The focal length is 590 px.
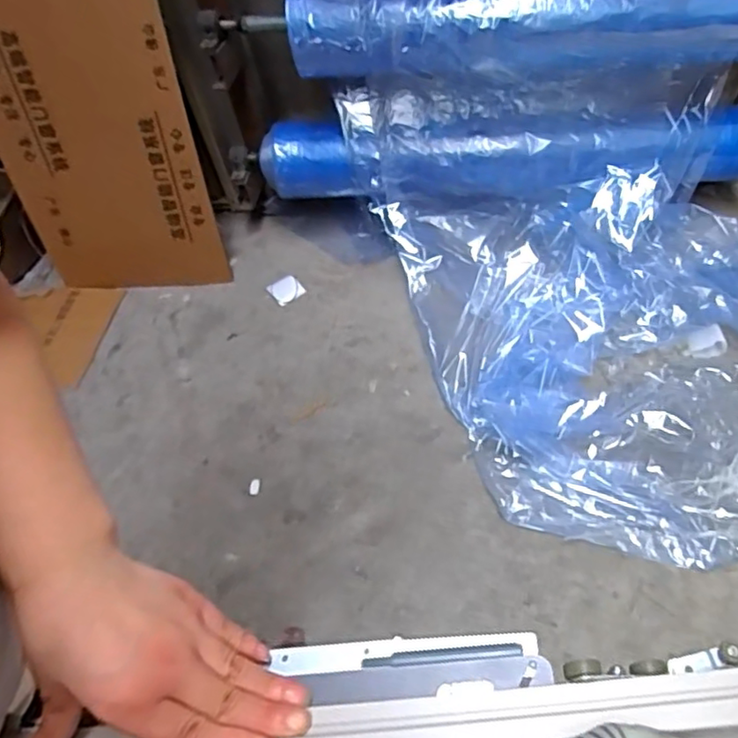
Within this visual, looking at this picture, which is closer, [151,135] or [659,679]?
[659,679]

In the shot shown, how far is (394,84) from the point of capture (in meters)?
1.563

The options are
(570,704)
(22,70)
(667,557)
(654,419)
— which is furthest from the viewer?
(22,70)

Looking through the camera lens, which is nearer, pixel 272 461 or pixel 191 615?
pixel 191 615

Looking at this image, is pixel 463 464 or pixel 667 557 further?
pixel 463 464

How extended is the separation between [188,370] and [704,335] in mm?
1373

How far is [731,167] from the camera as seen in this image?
60.74 inches

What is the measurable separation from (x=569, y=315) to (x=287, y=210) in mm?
999

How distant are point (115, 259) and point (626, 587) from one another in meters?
1.561

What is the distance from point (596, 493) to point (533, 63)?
3.437 ft

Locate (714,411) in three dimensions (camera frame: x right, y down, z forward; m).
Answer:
(0.850, 0.106, 1.365)

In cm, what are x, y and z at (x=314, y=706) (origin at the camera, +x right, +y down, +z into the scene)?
(-2.5, 19.1, 39.3)

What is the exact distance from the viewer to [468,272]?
172.2 cm

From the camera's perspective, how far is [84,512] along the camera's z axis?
0.379m

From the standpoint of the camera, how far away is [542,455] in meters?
1.370

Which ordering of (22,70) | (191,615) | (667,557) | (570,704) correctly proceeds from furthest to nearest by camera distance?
(22,70)
(667,557)
(191,615)
(570,704)

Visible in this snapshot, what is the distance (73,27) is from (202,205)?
1.640ft

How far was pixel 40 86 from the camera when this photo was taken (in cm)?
152.1

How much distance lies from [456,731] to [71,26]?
5.412 ft

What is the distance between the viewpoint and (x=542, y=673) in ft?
1.251

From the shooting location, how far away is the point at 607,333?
1.541 metres

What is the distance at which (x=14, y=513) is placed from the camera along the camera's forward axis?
364 millimetres

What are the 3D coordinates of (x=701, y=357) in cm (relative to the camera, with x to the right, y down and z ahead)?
(87.5, -2.6, 144.6)
